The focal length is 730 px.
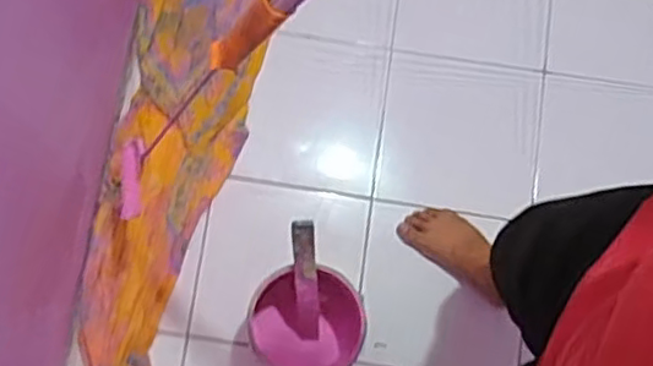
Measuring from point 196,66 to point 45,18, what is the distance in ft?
1.027

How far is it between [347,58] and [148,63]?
0.383 metres

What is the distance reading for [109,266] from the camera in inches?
49.69

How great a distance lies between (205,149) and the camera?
52.28 inches

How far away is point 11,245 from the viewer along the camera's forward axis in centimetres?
120.7

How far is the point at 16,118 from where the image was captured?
4.152 ft

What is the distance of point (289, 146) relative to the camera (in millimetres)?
1390

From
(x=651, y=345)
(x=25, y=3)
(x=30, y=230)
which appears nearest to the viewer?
(x=651, y=345)

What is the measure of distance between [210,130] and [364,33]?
355 mm

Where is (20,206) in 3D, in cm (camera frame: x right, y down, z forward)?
(-53.5, 4.1, 123.4)

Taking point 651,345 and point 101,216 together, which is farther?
point 101,216

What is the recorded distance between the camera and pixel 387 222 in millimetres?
1335

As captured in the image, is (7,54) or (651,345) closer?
(651,345)

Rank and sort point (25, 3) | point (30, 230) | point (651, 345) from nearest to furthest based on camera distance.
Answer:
point (651, 345) → point (30, 230) → point (25, 3)

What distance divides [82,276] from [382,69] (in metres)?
0.694

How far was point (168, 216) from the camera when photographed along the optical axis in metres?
1.288

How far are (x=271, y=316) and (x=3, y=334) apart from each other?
45.2 cm

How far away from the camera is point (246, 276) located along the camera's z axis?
1288 mm

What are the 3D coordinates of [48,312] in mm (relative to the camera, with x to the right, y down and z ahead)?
(-478, 224, 1218)

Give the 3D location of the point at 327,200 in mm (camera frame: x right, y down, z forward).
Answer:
(2, 31, 1323)

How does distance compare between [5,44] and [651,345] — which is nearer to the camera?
[651,345]

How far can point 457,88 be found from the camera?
1464 millimetres

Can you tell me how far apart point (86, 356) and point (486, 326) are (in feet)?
2.310
